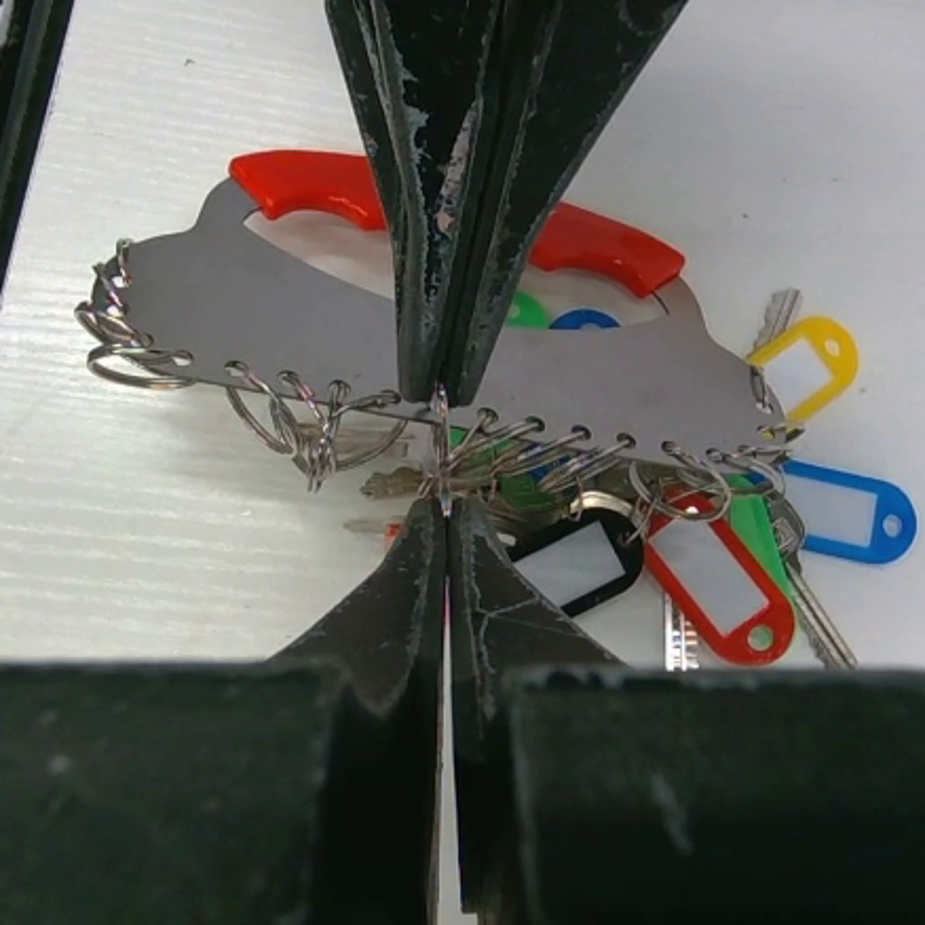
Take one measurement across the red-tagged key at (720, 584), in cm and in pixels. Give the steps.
Physical span ≈ 2.2 cm
Edges: (684, 613), (754, 558)
Apparent span = sqrt((754 - 684)^2 + (613 - 558)^2) = 89 px
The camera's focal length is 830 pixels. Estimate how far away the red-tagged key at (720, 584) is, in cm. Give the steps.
Depth = focal length * physical span / apparent span = 830 * 2.2 / 89 = 20.5 cm
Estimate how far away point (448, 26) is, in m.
0.098
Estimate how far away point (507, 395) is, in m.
0.169
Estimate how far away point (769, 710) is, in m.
0.033
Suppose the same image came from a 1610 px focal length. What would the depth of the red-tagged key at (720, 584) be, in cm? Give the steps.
Depth = focal length * physical span / apparent span = 1610 * 2.2 / 89 = 39.8 cm
